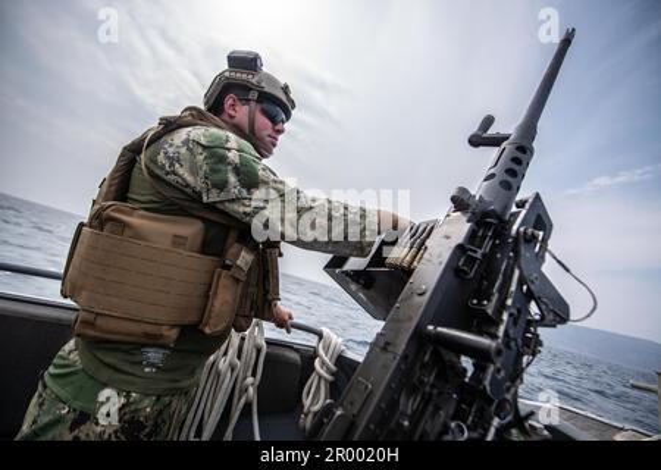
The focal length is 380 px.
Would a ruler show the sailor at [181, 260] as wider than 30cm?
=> Yes
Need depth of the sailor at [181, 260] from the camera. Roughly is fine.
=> Approximately 107cm
